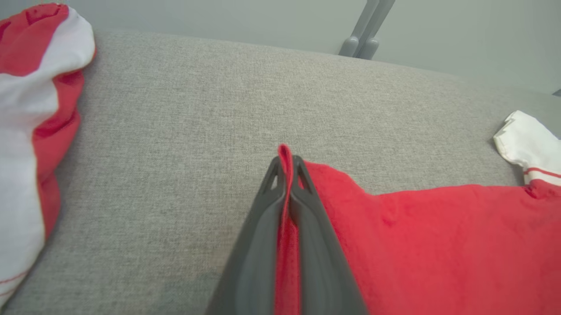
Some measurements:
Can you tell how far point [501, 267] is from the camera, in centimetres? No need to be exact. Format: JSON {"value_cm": 14}
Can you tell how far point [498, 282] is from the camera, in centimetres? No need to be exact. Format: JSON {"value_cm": 13}
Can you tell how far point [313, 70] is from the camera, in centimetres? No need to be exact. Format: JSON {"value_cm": 23}
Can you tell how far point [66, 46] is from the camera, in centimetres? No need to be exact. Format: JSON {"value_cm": 15}
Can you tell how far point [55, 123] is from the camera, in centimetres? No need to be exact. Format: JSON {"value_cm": 12}
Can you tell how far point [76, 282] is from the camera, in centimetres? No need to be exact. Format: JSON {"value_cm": 9}
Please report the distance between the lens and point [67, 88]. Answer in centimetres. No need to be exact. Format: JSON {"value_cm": 13}
